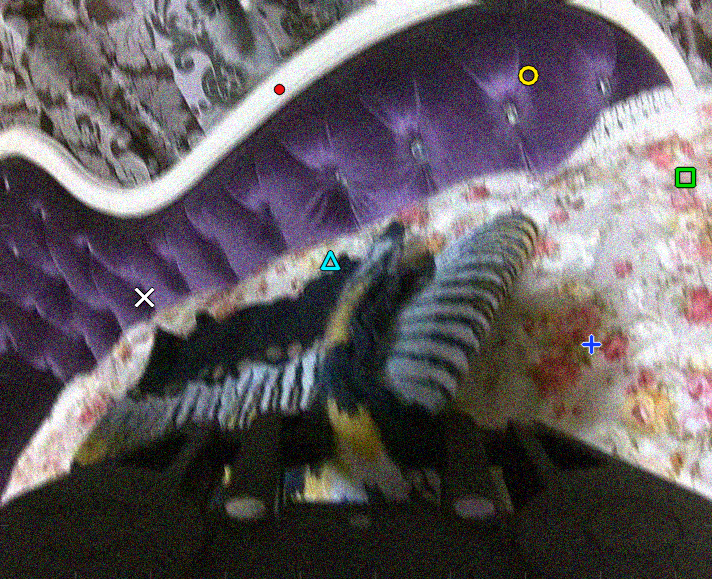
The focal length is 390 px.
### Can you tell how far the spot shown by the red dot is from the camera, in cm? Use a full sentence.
The image puts the spot shown by the red dot at a depth of 35.8cm.

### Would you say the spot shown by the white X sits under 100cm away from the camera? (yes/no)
yes

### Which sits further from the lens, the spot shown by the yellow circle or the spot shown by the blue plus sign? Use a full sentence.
Between the spot shown by the yellow circle and the spot shown by the blue plus sign, the one that lies farther from the camera is the spot shown by the yellow circle.

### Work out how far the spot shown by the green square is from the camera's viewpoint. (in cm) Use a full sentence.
The distance from the camera to the spot shown by the green square is 18.4cm.

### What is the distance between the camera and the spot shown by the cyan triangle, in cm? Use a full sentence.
From the lens, the spot shown by the cyan triangle is about 34.8cm away.

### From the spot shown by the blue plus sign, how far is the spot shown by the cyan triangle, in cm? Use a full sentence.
Measured point to point, the spot shown by the blue plus sign and the spot shown by the cyan triangle are 24.1cm apart.

